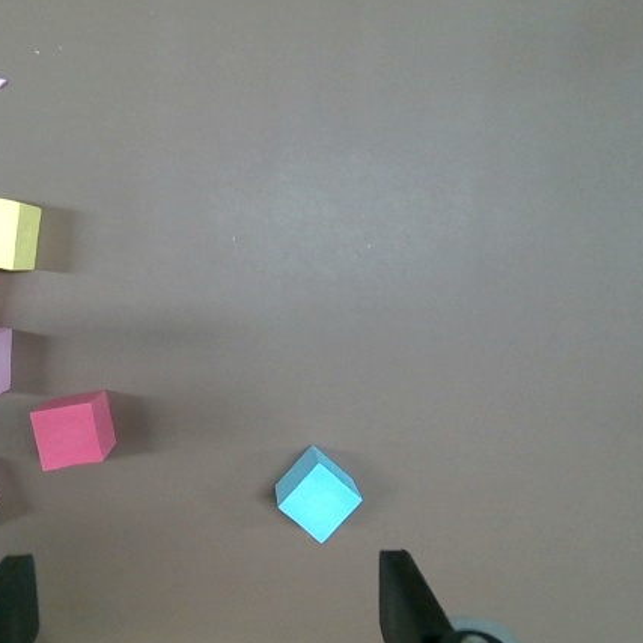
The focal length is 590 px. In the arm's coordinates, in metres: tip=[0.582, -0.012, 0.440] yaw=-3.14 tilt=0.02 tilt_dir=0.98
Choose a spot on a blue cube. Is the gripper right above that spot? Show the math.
Blue cube: at (319, 496)
Going straight down, the gripper lands at: (237, 348)
Error right in the image ≈ 0.079 m
Error up in the image ≈ -0.138 m
Image right, in the arm's axes = (cos(yaw), sin(yaw)) = (cos(-3.14), sin(-3.14)) = (-1.000, -0.002)
Image up, in the arm's axes = (-sin(yaw), cos(yaw)) = (0.002, -1.000)
Move = error right * image right + error up * image up = 0.079 * (-1.000, -0.002) + (-0.138) * (0.002, -1.000) = (-0.079, 0.138) m
Target = tip + move = (0.582, -0.012) + (-0.079, 0.138) = (0.503, 0.126) m
Distance to move = sqrt((-0.079)^2 + 0.138^2) = 0.159 m
Lined up (within 0.02 m)? 0.159 >= 0.02, so no
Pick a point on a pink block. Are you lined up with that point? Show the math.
Pink block: at (74, 434)
Going straight down, the gripper lands at: (237, 348)
Error right in the image ≈ -0.155 m
Error up in the image ≈ -0.074 m
Image right, in the arm's axes = (cos(yaw), sin(yaw)) = (cos(-3.14), sin(-3.14)) = (-1.000, -0.002)
Image up, in the arm's axes = (-sin(yaw), cos(yaw)) = (0.002, -1.000)
Move = error right * image right + error up * image up = -0.155 * (-1.000, -0.002) + (-0.074) * (0.002, -1.000) = (0.155, 0.074) m
Target = tip + move = (0.582, -0.012) + (0.155, 0.074) = (0.737, 0.062) m
Distance to move = sqrt(0.155^2 + 0.074^2) = 0.172 m
Lined up (within 0.02 m)? 0.172 >= 0.02, so no
